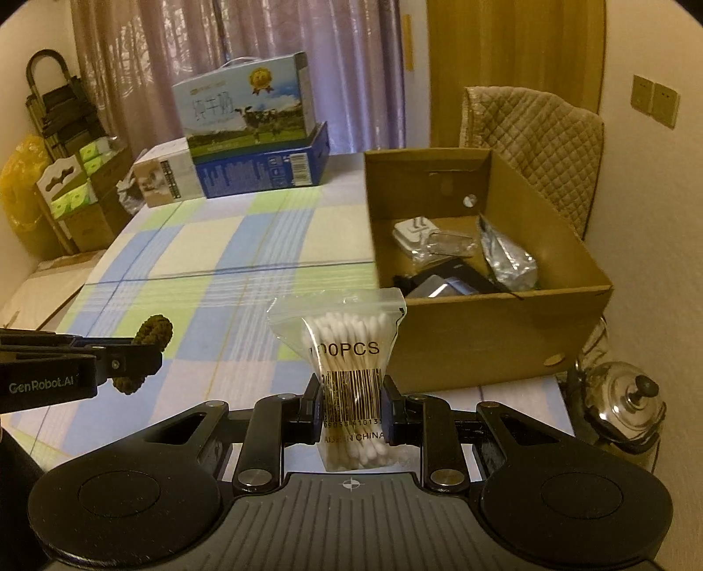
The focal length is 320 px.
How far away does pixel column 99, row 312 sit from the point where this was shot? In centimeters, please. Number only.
46.7
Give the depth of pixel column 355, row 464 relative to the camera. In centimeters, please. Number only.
12.4
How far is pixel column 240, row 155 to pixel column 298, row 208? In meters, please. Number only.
0.190
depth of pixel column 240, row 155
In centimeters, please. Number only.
62.8
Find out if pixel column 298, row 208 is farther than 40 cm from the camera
yep
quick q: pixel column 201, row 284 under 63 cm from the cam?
yep
